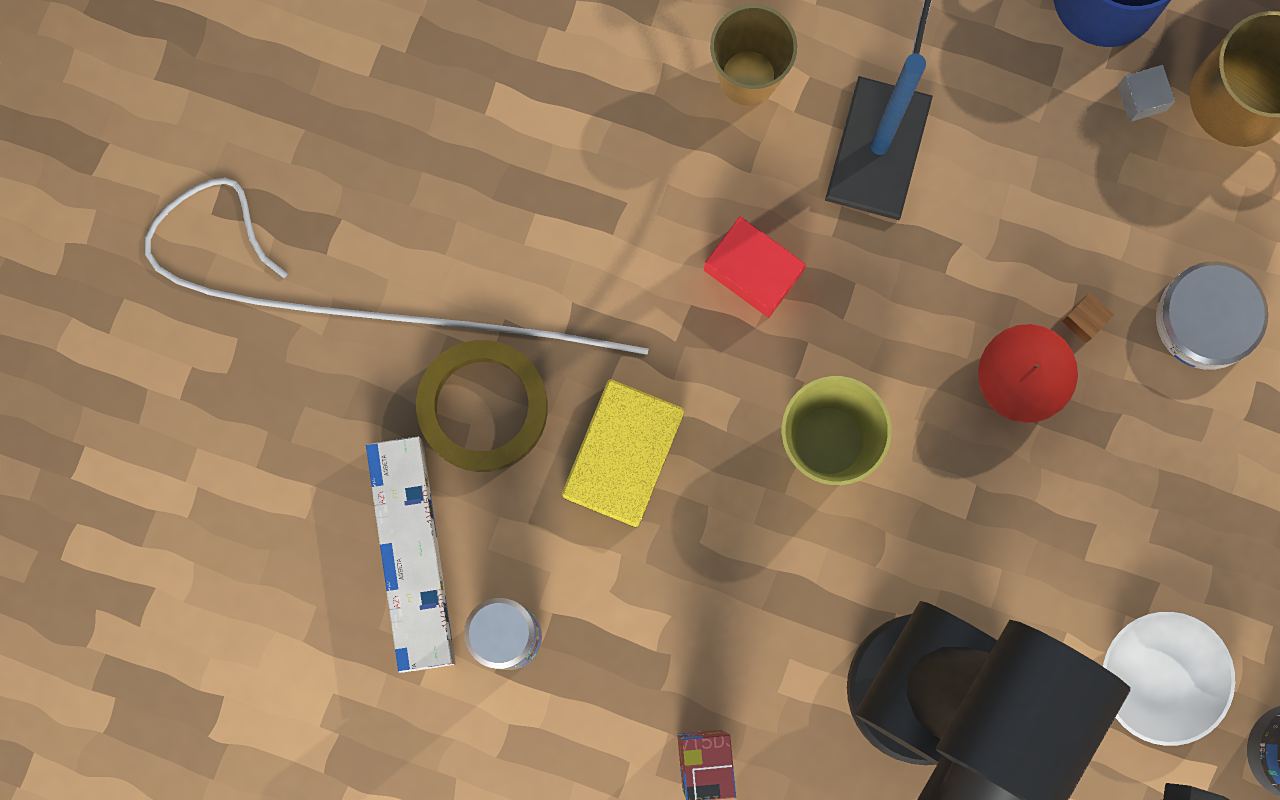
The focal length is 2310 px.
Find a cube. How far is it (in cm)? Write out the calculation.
Location: (1146, 93)
Edges: (1123, 100), (1169, 85)
Span in the image = √((1169 - 1123)² + (100 - 85)²) = 48 px
Physical span ≈ 3.9 cm
Distance = focal length · physical span / span in the image = 2310 · 3.9 / 48 = 187.7 cm
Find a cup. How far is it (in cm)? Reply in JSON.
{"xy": [752, 52], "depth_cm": 192.2}
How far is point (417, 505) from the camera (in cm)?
184.1
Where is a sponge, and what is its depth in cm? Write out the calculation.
Location: (623, 453)
Edges: (599, 512), (646, 394)
Span in the image = √((646 - 599)² + (512 - 394)²) = 127 px
Physical span ≈ 10.2 cm
Distance = focal length · physical span / span in the image = 2310 · 10.2 / 127 = 185.5 cm
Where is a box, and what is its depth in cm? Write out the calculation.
Location: (754, 267)
Edges: (720, 242), (787, 291)
Span in the image = √((787 - 720)² + (291 - 242)²) = 83 px
Physical span ≈ 6.7 cm
Distance = focal length · physical span / span in the image = 2310 · 6.7 / 83 = 186.5 cm
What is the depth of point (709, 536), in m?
1.877
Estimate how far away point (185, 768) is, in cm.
185.4
